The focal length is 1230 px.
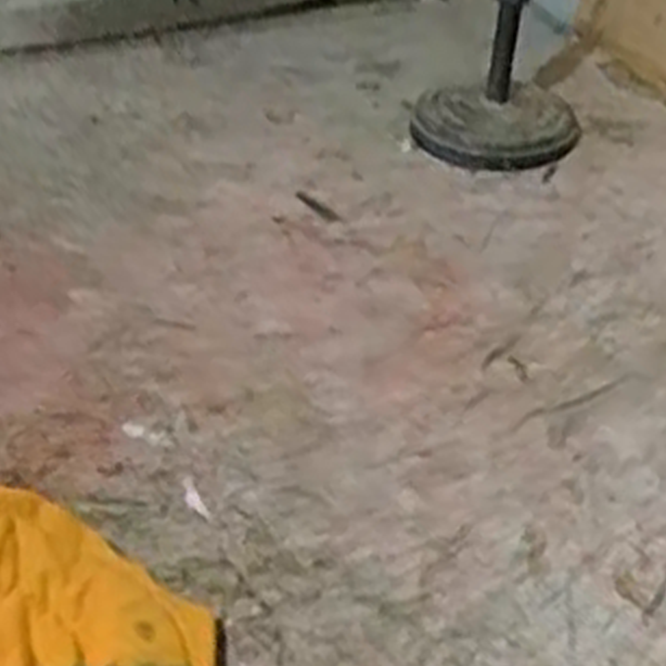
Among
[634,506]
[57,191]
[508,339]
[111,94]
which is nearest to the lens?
[634,506]

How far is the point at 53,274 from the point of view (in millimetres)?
701

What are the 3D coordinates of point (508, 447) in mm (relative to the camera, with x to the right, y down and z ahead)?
(84, 56, 599)

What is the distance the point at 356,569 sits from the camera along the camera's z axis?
52.3cm

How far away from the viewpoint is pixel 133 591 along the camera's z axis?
0.486m

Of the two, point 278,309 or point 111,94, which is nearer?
point 278,309

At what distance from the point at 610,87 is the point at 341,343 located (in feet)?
1.257

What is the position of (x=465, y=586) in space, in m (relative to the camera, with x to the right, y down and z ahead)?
(0.056, 0.108, 0.522)

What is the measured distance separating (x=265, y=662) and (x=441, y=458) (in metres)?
0.151

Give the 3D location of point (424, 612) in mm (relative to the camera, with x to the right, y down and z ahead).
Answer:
(37, 116, 507)

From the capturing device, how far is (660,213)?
0.775m

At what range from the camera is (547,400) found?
0.628 metres

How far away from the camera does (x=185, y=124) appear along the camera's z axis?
2.867ft

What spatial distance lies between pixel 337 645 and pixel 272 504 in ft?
0.275

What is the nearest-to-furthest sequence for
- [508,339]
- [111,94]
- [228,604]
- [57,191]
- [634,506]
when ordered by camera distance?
[228,604] → [634,506] → [508,339] → [57,191] → [111,94]

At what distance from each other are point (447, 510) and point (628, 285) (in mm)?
219

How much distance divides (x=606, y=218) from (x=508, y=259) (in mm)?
77

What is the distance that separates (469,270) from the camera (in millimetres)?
729

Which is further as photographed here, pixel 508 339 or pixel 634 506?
pixel 508 339

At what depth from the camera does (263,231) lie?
2.454 ft

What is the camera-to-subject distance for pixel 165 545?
52.8 centimetres

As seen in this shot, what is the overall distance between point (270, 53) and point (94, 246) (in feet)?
0.981

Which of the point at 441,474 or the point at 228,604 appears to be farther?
the point at 441,474
